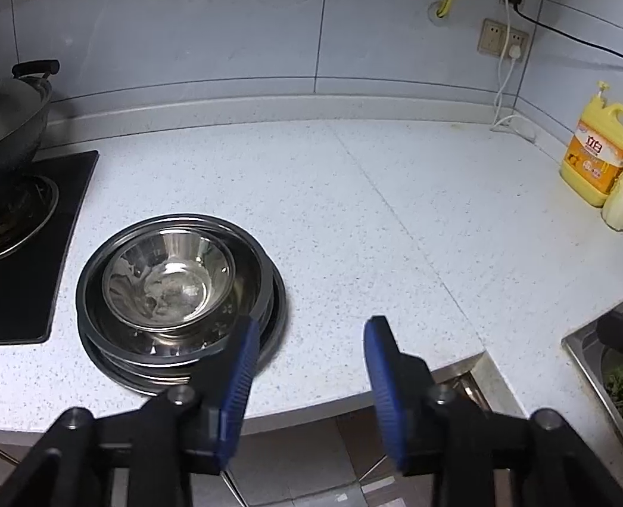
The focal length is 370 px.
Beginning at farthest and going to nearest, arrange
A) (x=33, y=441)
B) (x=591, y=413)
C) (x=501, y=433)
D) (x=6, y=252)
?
(x=6, y=252)
(x=591, y=413)
(x=33, y=441)
(x=501, y=433)

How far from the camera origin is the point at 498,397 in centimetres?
32.0

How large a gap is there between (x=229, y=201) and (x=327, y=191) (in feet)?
0.46

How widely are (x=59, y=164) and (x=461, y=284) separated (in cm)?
64.6

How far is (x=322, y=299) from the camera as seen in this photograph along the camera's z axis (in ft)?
1.23

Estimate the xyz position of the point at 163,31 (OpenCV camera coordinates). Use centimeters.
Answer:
(-25.8, -37.8, 50.9)

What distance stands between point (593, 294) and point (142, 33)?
2.713 feet

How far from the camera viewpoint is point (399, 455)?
70 mm

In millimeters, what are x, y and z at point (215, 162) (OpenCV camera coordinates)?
(-151, -141, 549)

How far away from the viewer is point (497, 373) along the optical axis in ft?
1.06

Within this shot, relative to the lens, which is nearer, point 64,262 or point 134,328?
point 134,328

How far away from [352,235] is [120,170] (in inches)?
14.82

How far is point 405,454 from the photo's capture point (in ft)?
0.22

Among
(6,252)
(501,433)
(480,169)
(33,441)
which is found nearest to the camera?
(501,433)

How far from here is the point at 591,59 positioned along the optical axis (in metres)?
0.56

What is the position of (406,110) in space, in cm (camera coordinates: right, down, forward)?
(21.0, -31.3, 74.4)

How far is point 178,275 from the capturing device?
35.8cm

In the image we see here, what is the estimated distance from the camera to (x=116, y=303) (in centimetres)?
29.3

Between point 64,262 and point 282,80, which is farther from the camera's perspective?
point 282,80

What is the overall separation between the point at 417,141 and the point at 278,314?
50.3cm

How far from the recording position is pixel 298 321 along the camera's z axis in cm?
35.0

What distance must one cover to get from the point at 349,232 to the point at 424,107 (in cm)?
47.2

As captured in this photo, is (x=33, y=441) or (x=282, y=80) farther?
(x=282, y=80)
